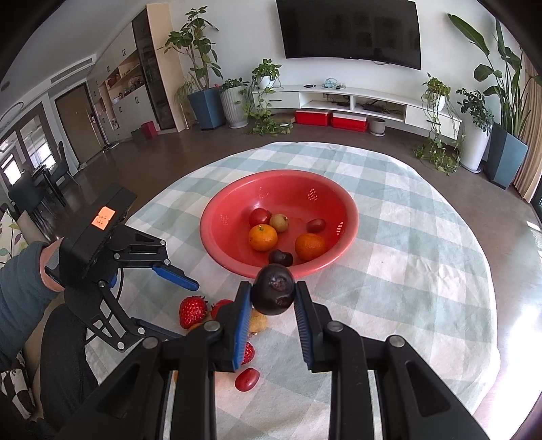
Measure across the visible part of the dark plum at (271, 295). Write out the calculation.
Physical span ≈ 3.0 cm
Opposite edges: (263, 314), (284, 266)
Span in the image = √((284 - 263)² + (314 - 266)²) = 52 px
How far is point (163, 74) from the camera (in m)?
1.96
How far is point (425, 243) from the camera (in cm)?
24.9
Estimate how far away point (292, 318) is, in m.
0.21
